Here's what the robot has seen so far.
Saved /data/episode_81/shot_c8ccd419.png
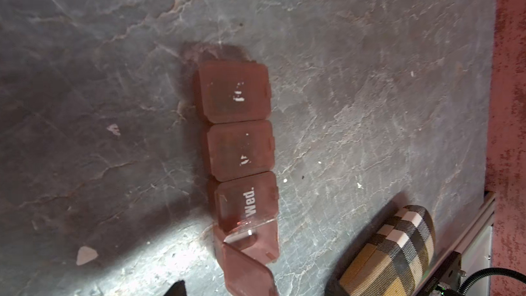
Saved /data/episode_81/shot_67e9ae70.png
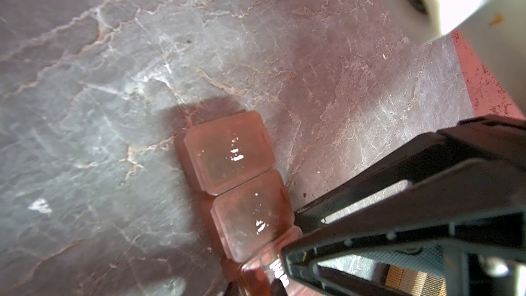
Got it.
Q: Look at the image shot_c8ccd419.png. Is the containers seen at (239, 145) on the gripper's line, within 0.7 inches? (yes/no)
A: No.
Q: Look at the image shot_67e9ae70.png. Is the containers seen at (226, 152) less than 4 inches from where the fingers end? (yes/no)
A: Yes.
